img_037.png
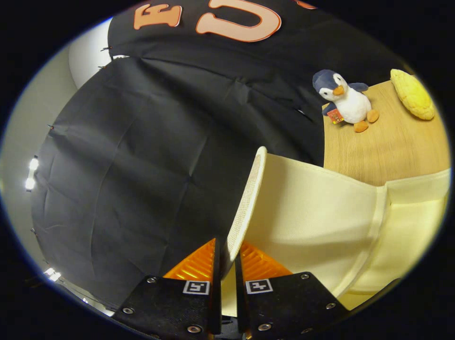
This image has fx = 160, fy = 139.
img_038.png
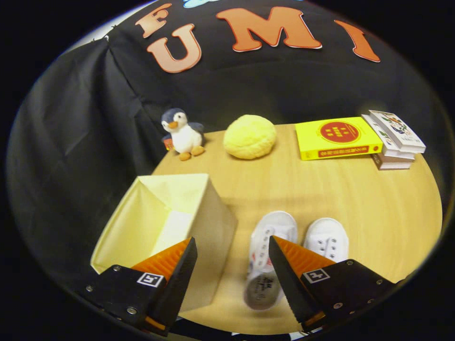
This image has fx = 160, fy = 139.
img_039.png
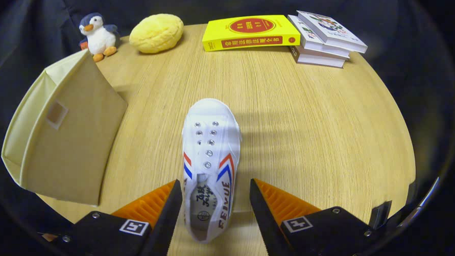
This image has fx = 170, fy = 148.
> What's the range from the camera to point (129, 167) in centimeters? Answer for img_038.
Roughly 86.8 cm.
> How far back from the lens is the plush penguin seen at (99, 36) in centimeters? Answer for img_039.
It's 36.6 cm away.
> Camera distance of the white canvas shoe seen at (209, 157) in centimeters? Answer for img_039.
Looks like 19.6 cm.
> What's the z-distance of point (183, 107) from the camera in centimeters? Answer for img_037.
About 66.1 cm.
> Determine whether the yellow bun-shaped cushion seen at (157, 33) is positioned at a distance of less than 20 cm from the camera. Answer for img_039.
No
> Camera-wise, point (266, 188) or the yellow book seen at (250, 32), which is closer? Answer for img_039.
Point (266, 188) is nearer.
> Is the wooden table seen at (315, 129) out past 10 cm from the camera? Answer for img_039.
Yes
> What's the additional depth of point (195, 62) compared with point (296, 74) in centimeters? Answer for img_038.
I'd say 8.1 cm.
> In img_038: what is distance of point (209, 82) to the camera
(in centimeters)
59.5 cm from the camera.
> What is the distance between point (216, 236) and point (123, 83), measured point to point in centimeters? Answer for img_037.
101.1 cm or so.
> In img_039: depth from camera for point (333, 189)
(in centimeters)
Looks like 22.0 cm.
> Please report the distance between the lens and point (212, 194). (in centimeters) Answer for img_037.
The depth is 65.9 cm.
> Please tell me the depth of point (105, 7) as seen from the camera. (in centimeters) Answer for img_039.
The depth is 43.3 cm.
